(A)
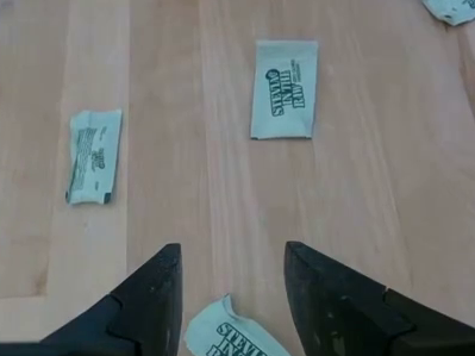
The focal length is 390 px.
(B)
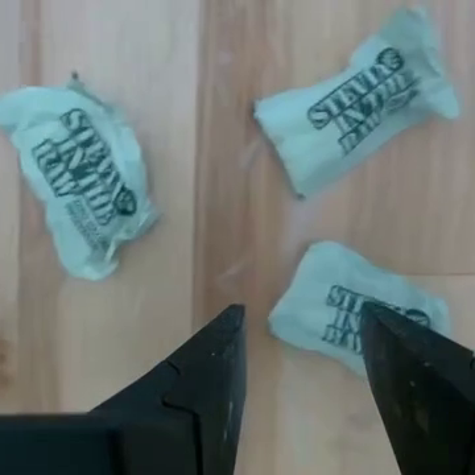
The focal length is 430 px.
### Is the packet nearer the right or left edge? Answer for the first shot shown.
Left

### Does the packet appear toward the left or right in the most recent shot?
Right

